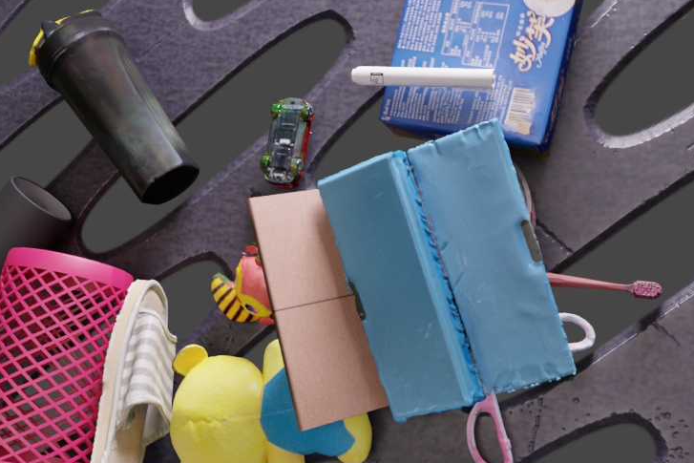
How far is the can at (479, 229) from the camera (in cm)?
81.1
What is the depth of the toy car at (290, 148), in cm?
88.6
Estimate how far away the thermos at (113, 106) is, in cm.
92.5
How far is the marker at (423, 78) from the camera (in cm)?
78.6
